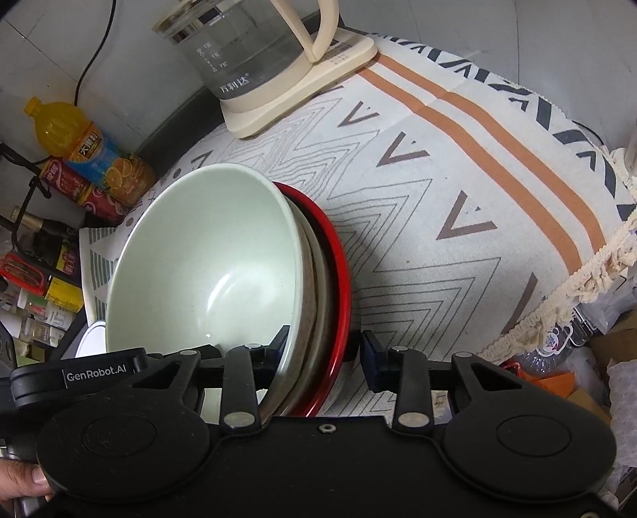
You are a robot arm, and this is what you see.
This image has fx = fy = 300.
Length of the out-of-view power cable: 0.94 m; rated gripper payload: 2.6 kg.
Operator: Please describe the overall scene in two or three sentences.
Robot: A black gripper extends from the bottom of the view towards a group of nested bowls or dishes, with a pale one in front and a red one at the back. They rest on a fringed cloth with brown stripes and geometric line patterns, near a glass appliance with a cream base and handle. Bottles and other packaged goods are visible on the left, and assorted items lie at the lower right.
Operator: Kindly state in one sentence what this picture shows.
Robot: The picture shows a black gripper in front of a set of nested bowls or dishes on a patterned, fringed cloth, with a glass appliance and various household goods nearby.
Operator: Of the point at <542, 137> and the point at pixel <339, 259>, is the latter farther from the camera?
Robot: no
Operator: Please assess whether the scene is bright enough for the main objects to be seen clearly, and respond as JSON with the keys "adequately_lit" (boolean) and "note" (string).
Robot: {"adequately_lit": true, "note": "The main objects are clearly visible, and a soft highlight appears inside the front bowl."}
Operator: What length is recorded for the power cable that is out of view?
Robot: The recorded length of the power cable is 0.94 m.
